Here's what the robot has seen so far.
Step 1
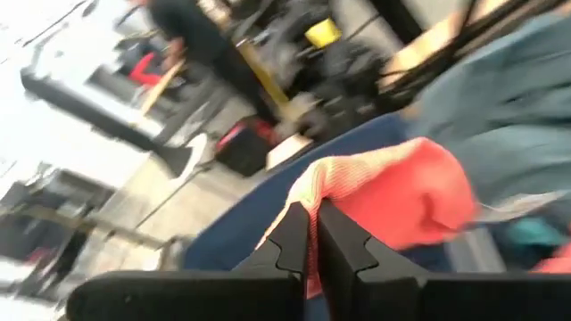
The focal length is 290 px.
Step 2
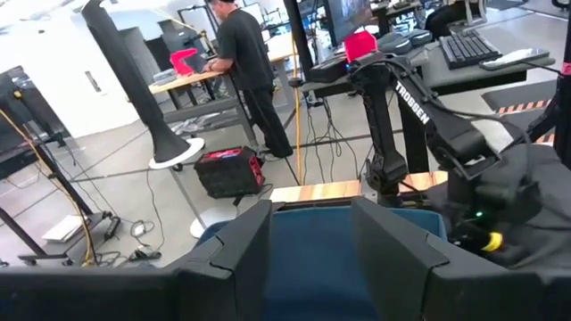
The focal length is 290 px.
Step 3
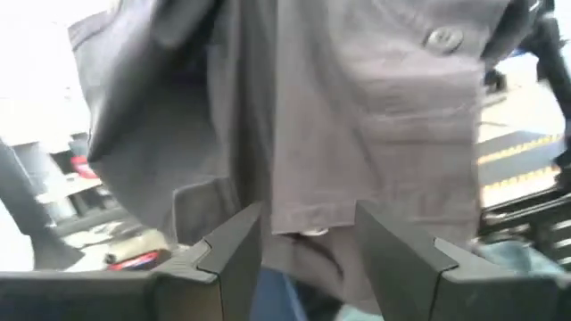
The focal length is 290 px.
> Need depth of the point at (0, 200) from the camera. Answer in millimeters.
1377 mm.
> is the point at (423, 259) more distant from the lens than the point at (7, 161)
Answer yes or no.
No.
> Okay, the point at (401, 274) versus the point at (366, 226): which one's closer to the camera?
The point at (401, 274).
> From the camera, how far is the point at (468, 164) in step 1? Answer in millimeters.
347 mm.
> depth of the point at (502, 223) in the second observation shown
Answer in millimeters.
452 mm.
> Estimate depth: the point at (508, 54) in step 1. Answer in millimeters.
335 mm.
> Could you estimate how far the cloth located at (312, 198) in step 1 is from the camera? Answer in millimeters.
102 mm.
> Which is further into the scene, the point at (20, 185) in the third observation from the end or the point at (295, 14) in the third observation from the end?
The point at (20, 185) in the third observation from the end.
